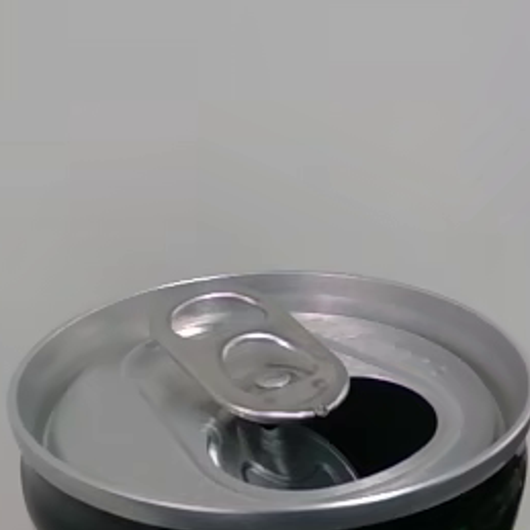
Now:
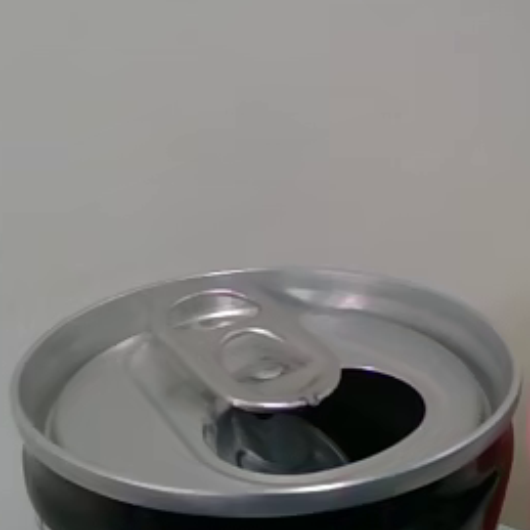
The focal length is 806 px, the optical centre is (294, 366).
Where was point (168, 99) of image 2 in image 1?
out of view
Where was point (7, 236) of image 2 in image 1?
out of view
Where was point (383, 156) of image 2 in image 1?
[28, 526]
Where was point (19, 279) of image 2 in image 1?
out of view
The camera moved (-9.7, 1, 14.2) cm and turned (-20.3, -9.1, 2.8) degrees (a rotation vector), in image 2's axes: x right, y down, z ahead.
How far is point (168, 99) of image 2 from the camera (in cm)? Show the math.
Match in image 1: out of view, so can't triangulate
Depth by eye ≈ 22.9 cm
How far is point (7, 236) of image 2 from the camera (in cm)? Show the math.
Match in image 1: out of view, so can't triangulate
Depth by eye ≈ 22.0 cm
